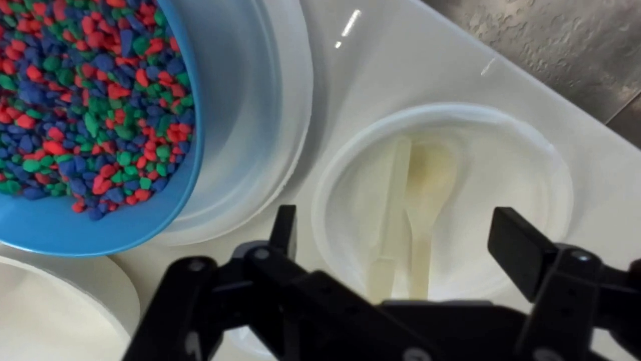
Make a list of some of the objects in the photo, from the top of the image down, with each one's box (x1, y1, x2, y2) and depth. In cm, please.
blue bowl: [0, 0, 204, 257], 19.7 cm
colored gravel: [0, 0, 195, 220], 17.4 cm
white plate: [152, 0, 313, 246], 19.2 cm
white plate: [311, 104, 573, 300], 21.1 cm
white plastic spoon: [405, 143, 457, 299], 21.8 cm
white plate: [0, 246, 140, 361], 30.7 cm

